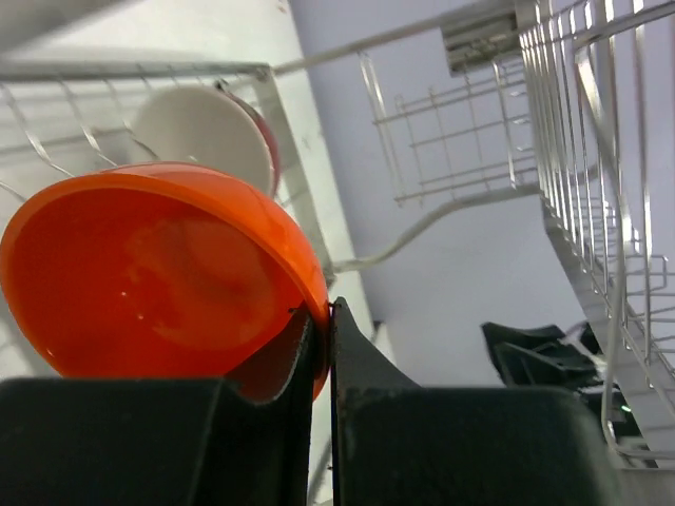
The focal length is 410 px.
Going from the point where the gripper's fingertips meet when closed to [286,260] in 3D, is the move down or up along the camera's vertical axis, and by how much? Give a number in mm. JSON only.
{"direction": "up", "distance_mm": 23}

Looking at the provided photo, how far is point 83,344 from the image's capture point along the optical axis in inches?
6.27

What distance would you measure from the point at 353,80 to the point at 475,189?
322 mm

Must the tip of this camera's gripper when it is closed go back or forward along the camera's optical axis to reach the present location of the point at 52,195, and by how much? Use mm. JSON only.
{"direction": "back", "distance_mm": 29}

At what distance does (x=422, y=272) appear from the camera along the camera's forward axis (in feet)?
3.005

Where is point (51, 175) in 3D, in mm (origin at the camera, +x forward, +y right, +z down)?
(296, -213, -59)

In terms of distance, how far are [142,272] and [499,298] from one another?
83.8cm

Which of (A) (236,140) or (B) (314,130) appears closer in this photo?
(A) (236,140)

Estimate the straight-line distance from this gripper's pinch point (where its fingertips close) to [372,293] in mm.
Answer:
826

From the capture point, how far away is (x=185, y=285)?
180mm

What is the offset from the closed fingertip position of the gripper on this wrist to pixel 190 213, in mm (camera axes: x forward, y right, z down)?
(21, -55, -42)

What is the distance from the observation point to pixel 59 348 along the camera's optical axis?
0.153 metres

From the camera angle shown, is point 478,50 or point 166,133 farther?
point 478,50

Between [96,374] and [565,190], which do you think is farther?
[565,190]

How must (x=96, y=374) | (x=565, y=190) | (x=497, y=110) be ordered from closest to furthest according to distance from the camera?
(x=96, y=374), (x=565, y=190), (x=497, y=110)

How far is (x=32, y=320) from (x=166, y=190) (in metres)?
0.082

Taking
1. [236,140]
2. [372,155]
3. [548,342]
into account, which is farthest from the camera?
[372,155]

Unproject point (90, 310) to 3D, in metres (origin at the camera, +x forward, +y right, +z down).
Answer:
(0.163, -0.101, 0.022)

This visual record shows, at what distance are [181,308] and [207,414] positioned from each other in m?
0.159

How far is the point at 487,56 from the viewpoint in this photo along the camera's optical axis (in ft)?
1.535

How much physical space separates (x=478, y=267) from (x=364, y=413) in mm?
893

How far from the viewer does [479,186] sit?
0.812m

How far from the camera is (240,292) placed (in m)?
0.182

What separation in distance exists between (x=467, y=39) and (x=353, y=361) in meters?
0.476

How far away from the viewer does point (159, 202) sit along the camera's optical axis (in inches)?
6.36

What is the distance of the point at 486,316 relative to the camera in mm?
914

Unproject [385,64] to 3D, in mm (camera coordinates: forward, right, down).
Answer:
(780, 79, -366)
